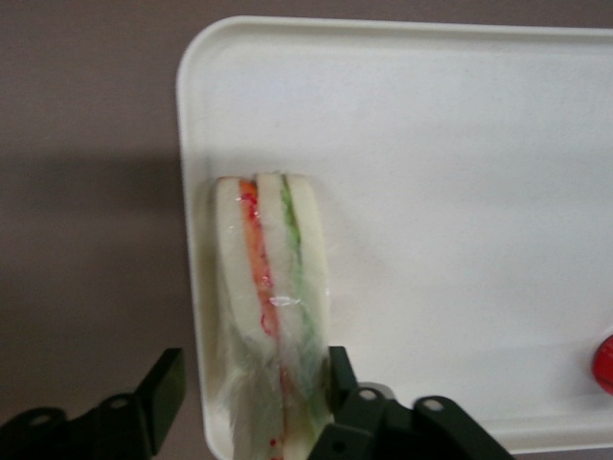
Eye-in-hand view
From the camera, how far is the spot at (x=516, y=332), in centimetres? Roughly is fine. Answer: 25 cm
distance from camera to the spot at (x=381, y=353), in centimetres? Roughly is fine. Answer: 24 cm
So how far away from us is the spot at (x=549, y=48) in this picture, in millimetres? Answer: 207 mm
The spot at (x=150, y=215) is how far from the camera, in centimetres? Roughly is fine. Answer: 21 cm
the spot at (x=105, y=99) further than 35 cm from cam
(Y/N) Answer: N
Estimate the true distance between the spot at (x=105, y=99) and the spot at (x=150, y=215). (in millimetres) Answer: 64 mm
